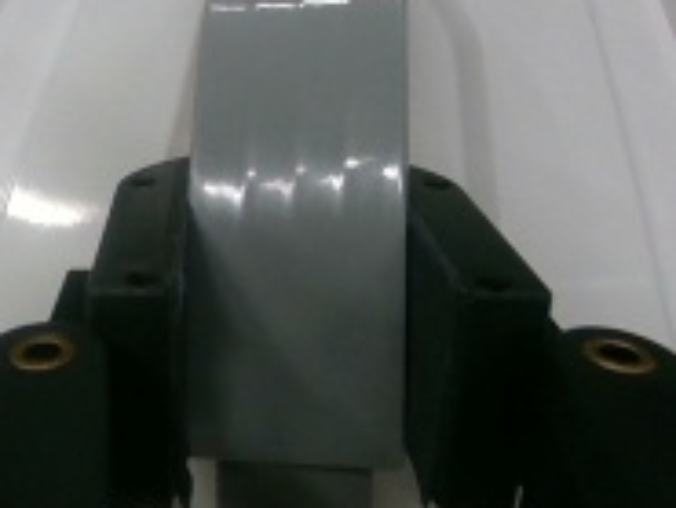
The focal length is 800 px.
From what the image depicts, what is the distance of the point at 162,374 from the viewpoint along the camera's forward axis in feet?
0.24

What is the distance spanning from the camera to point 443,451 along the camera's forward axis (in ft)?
0.27

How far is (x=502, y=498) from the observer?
0.279ft

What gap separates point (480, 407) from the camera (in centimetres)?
8.0

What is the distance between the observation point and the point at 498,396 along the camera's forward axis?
0.08 metres

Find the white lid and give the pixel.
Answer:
(637, 67)

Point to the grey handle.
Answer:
(305, 122)
